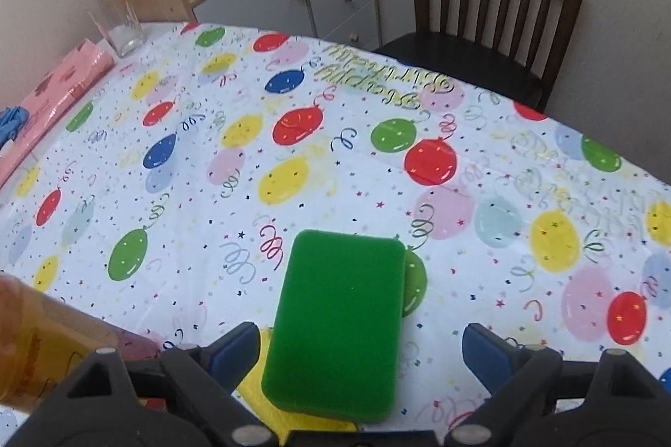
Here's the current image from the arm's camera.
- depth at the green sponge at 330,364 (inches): 7.3
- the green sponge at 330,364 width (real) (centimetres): 6.8
